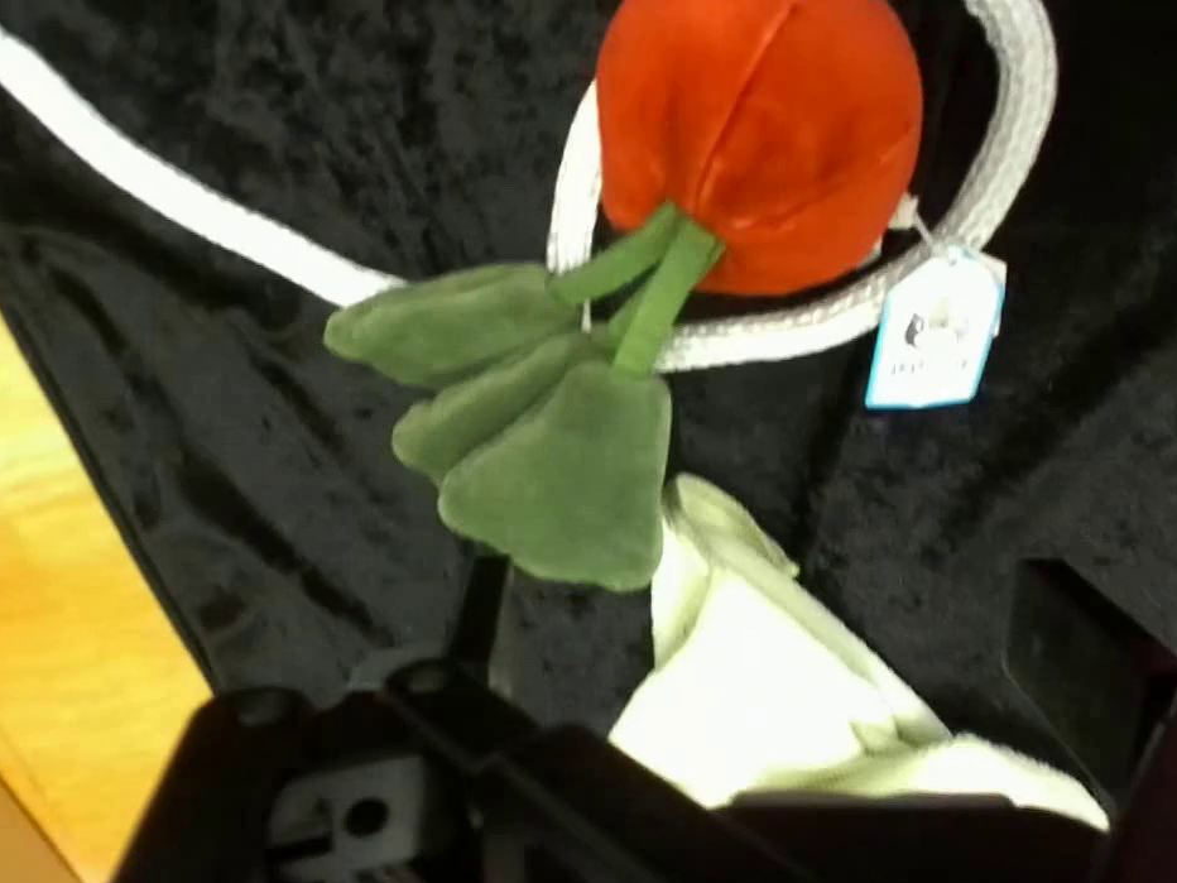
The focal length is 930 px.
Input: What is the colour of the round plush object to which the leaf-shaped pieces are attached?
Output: Red-orange
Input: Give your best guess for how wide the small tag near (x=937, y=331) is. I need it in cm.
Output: 3.3 cm
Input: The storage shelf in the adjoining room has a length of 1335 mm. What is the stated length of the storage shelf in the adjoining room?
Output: 1335 mm
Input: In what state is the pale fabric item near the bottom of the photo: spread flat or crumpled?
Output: The pale fabric item is crumpled.
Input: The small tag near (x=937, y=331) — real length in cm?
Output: 5.0 cm
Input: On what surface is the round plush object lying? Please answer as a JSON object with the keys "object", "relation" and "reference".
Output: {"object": "round plush object", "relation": "on", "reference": "black cloth"}
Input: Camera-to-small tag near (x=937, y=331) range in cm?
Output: 26.9 cm
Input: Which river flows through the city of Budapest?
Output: The Danube
